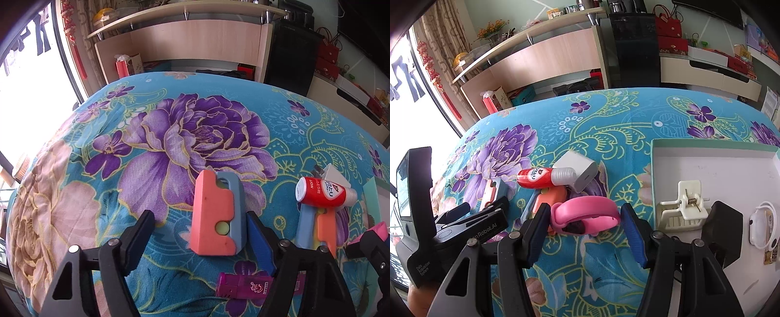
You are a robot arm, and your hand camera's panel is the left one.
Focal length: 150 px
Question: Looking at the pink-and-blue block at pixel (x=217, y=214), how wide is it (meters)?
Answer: about 0.041 meters

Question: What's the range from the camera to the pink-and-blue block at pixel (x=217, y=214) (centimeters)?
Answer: about 10.3 centimeters

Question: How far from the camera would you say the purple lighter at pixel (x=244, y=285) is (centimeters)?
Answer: about 7.9 centimeters

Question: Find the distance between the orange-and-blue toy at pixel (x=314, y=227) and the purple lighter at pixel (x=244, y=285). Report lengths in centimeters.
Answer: about 7.8 centimeters

